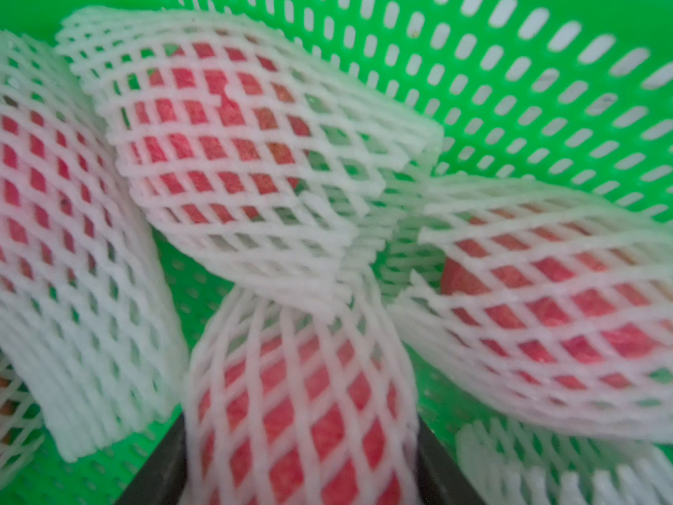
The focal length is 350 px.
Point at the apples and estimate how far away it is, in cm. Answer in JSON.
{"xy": [227, 127], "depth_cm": 9.1}
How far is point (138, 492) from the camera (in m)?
0.06
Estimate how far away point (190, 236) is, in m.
0.10
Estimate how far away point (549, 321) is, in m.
0.08
